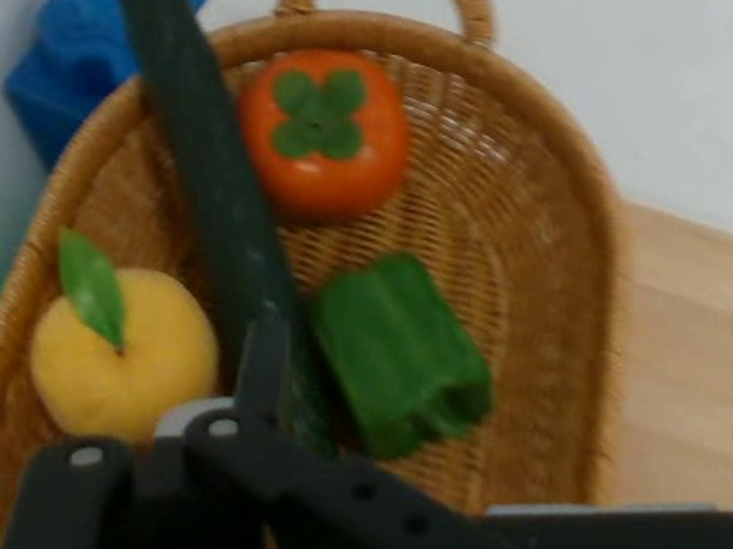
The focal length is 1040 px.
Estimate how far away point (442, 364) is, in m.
0.437
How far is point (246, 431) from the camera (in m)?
0.135
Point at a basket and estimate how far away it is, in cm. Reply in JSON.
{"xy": [505, 208], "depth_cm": 53.4}
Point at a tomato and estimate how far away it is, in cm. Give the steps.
Location: (321, 114)
Edges: (306, 51), (348, 219)
Apparent span = √((348 - 306)² + (219 - 51)²) = 173 px
Real span ≈ 8.5 cm
Distance from the camera = focal length × real span / apparent span = 1040 × 8.5 / 173 = 51.1 cm
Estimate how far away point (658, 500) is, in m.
0.477
